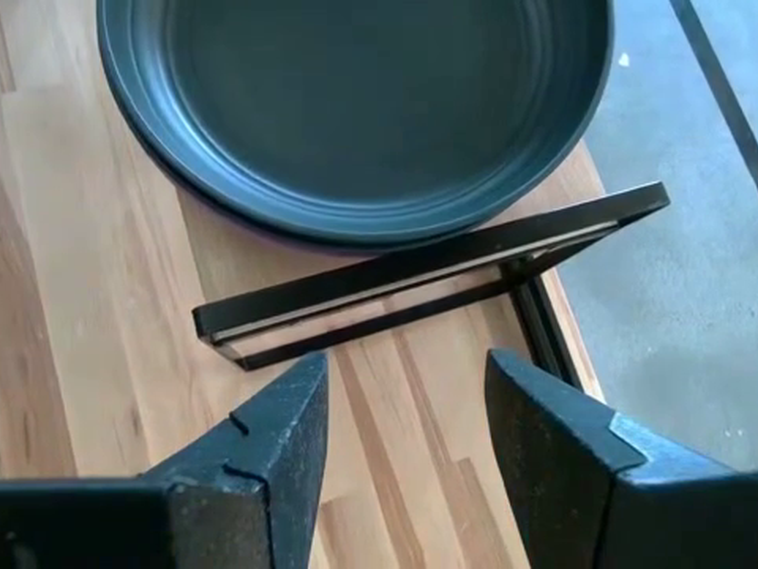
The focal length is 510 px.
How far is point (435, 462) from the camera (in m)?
0.36
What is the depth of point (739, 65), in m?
1.57
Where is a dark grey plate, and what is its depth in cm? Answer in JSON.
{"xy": [363, 119], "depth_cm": 20.5}
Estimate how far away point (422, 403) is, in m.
0.36
